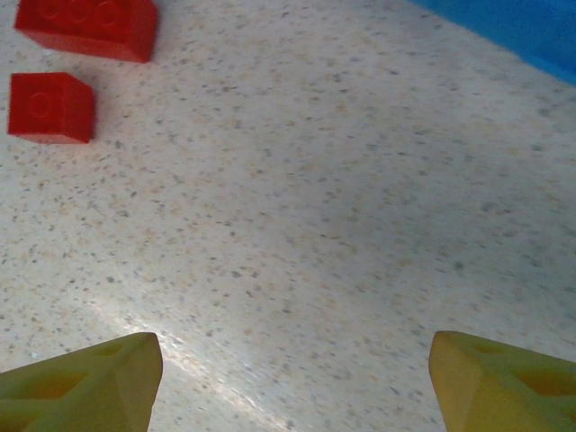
In the wrist view, how should the gripper be shifted to sit in line with the small brick at (50, 107) in m?
Answer: 0.121 m left, 0.045 m up.
Under 0.14 m from my fingertips to the longer brick at (89, 25)?
Answer: Nope.
What forward advance puts the fingertips level with the small brick at (50, 107) in m?
Answer: 0.113 m.
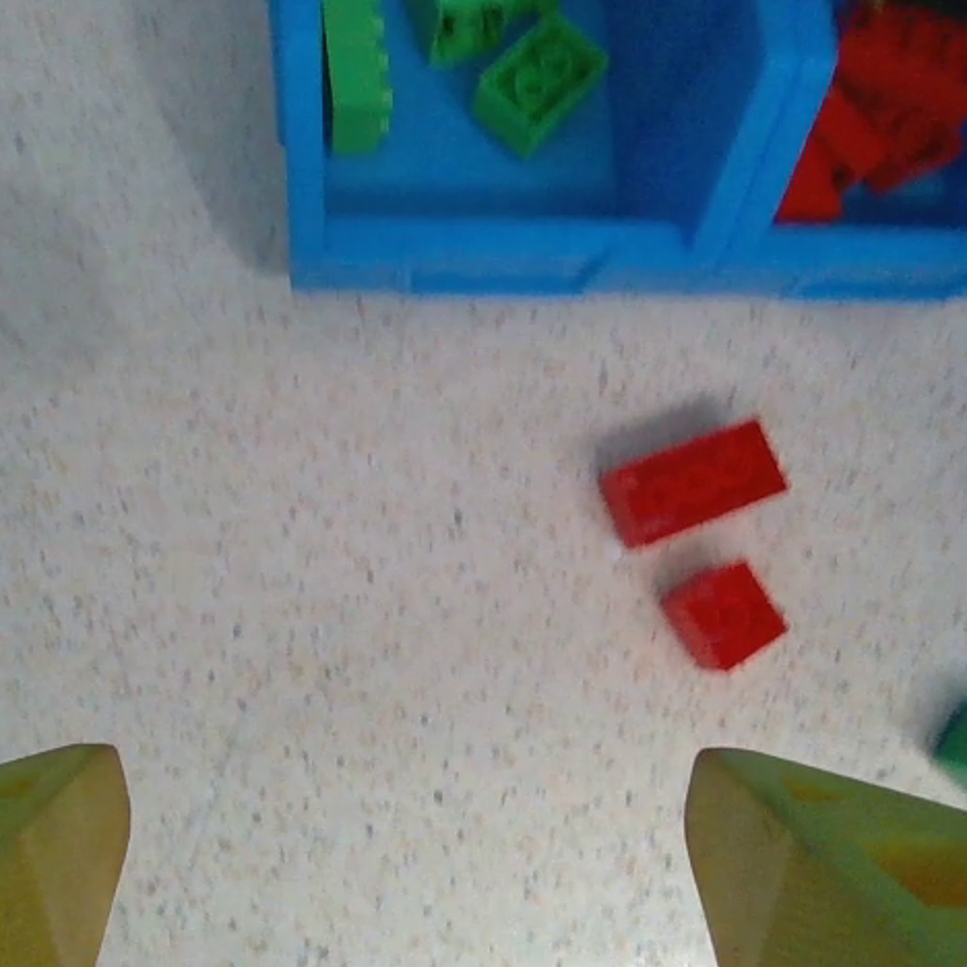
Under 0.5 m from my fingertips to the long red brick at (693, 480)?
Answer: Yep.
What forward advance puts the fingertips level with the small red brick at (724, 614) in m?
Answer: 0.179 m.
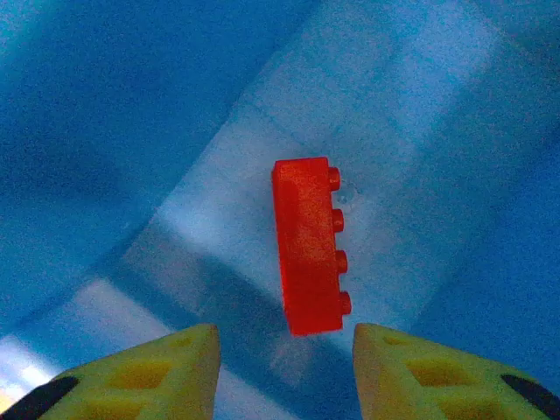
Under 0.02 m from my fingertips to the red brick at (308, 248)?
Answer: Nope.
